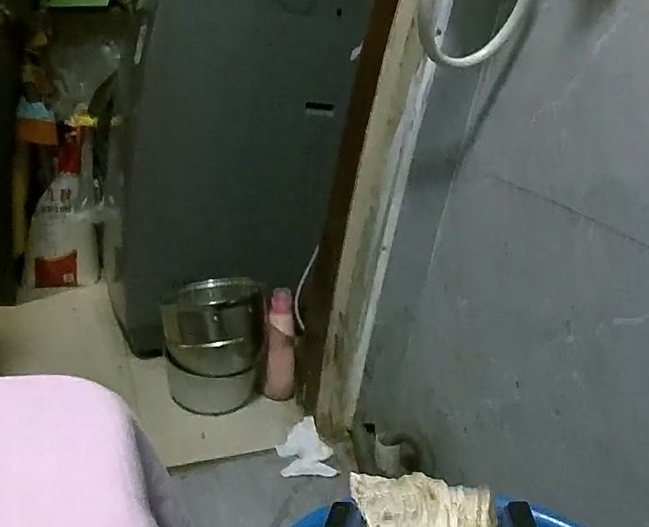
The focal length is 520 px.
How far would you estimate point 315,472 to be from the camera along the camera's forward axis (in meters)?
0.89

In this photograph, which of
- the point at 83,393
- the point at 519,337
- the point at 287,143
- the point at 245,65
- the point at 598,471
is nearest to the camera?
the point at 83,393

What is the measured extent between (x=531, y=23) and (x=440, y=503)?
78.0 cm

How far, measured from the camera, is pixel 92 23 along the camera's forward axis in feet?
5.00

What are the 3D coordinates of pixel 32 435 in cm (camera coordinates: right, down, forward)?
(-14.7, 7.2, 21.4)

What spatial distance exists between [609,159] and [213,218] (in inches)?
31.72

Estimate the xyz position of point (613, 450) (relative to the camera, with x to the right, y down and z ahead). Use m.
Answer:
(0.360, 0.225, 0.540)

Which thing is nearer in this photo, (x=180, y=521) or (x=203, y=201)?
(x=180, y=521)

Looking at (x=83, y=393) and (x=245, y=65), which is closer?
(x=83, y=393)

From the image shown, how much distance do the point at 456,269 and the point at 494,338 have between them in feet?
0.47

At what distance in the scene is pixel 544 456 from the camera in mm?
646

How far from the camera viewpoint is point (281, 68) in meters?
1.07

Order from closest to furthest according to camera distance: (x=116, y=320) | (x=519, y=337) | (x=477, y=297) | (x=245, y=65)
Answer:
(x=519, y=337)
(x=477, y=297)
(x=245, y=65)
(x=116, y=320)

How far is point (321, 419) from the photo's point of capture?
992 millimetres

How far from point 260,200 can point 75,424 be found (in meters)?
0.96

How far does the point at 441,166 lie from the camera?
0.84 meters

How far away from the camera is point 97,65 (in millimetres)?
1586

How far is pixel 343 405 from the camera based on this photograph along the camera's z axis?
0.97m

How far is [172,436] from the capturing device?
94.3 centimetres

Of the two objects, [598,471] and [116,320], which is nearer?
[598,471]

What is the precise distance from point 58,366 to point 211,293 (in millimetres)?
455

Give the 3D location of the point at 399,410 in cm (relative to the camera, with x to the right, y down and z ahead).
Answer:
(14.7, 29.0, 98.2)

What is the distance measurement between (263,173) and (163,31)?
15.57 inches
